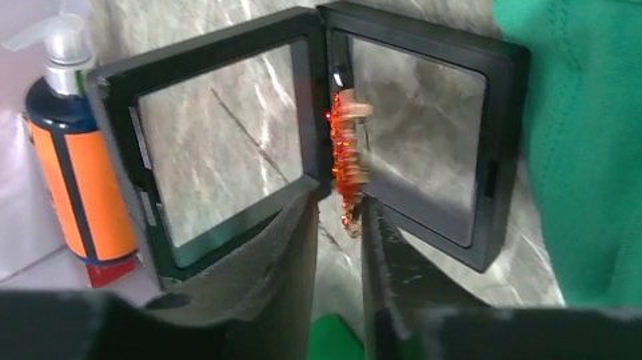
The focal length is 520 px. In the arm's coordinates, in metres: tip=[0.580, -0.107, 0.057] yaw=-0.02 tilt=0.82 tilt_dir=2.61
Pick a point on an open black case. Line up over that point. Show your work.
Open black case: pixel (419, 139)
Going straight down, the gripper lands at: (418, 158)
Offset right in the image ≈ 0.000 m
Offset up in the image ≈ 0.007 m
Image right, in the arm's axes = (cos(yaw), sin(yaw)) = (cos(-0.02), sin(-0.02)) = (1.000, -0.020)
Image up, in the arm's axes = (-sin(yaw), cos(yaw)) = (0.020, 1.000)
Move = offset right * image right + offset up * image up = 0.000 * (1.000, -0.020) + 0.007 * (0.020, 1.000) = (0.000, 0.007) m
Goal = tip + move = (0.580, -0.107) + (0.000, 0.007) = (0.580, -0.100) m
Distance to move = sqrt(0.000^2 + 0.007^2) = 0.007 m
Already lined up (within 0.02 m)? 0.007 < 0.02, so yes
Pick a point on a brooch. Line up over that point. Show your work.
Brooch: pixel (346, 152)
Going straight down, the gripper lands at: (418, 158)
Offset right in the image ≈ -0.004 m
Offset up in the image ≈ 0.013 m
Image right, in the arm's axes = (cos(yaw), sin(yaw)) = (cos(-0.02), sin(-0.02)) = (1.000, -0.020)
Image up, in the arm's axes = (-sin(yaw), cos(yaw)) = (0.020, 1.000)
Move = offset right * image right + offset up * image up = -0.004 * (1.000, -0.020) + 0.013 * (0.020, 1.000) = (-0.004, 0.013) m
Goal = tip + move = (0.580, -0.107) + (-0.004, 0.013) = (0.576, -0.094) m
Distance to move = sqrt((-0.004)^2 + 0.013^2) = 0.014 m
Already lined up (within 0.02 m)? 0.014 < 0.02, so yes
